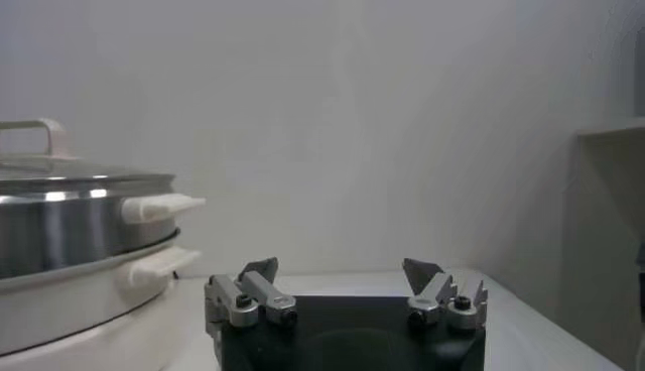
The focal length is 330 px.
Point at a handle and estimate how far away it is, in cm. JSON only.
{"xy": [148, 269], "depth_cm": 30.3}
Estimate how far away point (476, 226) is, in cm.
69.9
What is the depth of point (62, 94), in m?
0.679
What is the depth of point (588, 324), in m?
0.718
